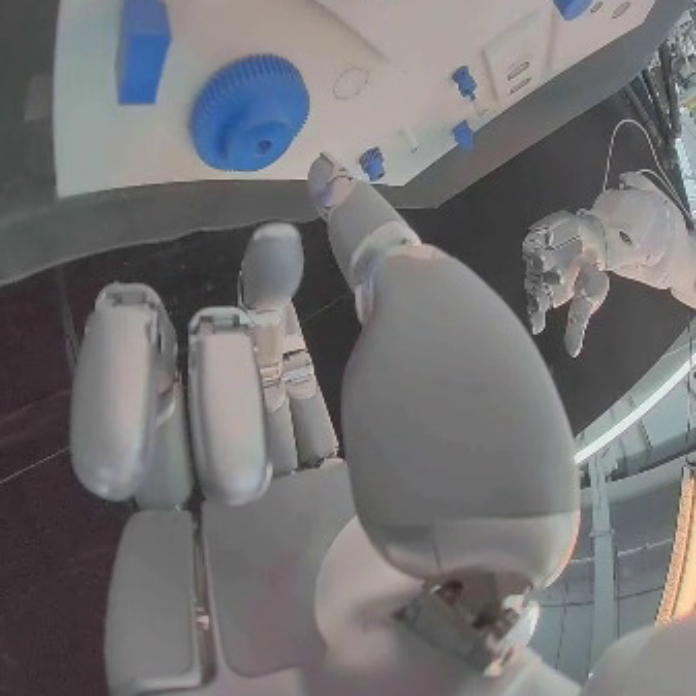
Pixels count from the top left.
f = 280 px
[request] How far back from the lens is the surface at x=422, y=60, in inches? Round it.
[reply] That's 5 inches.
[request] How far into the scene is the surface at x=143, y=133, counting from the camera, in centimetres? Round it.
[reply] Approximately 9 centimetres.
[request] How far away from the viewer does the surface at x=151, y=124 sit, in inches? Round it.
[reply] It's about 3 inches away.
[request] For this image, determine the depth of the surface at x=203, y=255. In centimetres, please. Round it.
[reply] About 65 centimetres from the camera.
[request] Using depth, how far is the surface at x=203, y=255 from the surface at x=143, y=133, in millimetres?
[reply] Estimated: 635 millimetres.
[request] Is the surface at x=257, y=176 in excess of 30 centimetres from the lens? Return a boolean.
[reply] false
